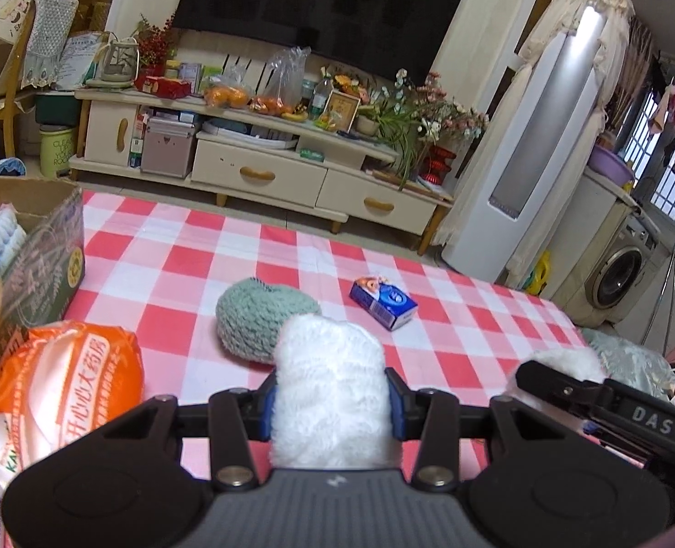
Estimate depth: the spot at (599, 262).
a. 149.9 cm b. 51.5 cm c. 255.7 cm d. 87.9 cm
a.
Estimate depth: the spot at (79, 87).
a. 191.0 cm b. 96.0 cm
b.
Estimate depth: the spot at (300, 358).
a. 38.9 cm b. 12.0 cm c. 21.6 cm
b.
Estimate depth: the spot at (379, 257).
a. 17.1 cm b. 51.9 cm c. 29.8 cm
b.
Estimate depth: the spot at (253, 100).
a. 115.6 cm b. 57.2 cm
a.
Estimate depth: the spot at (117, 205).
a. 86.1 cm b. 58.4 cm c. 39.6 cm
c.
